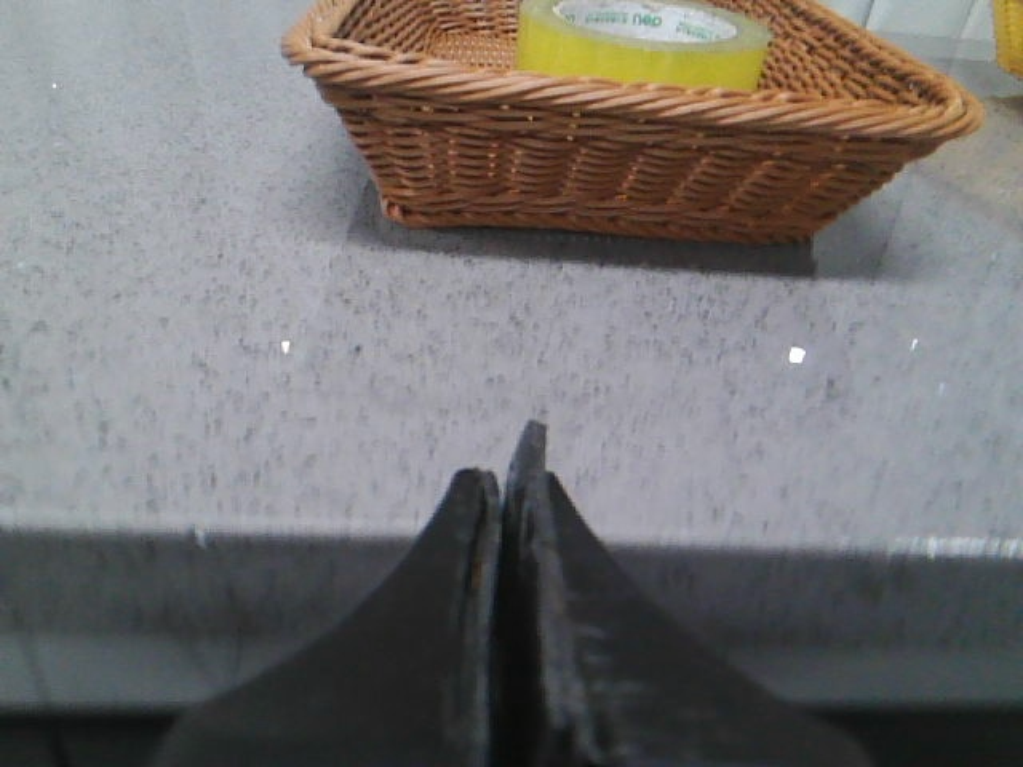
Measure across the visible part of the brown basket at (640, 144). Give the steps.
True size ≈ 21.3 cm
Edges: (342, 121), (980, 121)
Apparent size = 980 - 342 = 638 px
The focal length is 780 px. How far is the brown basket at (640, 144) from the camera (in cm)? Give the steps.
Depth = focal length × true size / apparent size = 780 × 21.3 / 638 = 26.0 cm
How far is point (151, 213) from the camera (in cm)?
29.7
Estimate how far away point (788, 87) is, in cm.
39.1
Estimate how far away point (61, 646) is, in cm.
18.6
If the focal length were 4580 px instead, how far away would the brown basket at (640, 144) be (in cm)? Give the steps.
Depth = focal length × true size / apparent size = 4580 × 21.3 / 638 = 152.9 cm
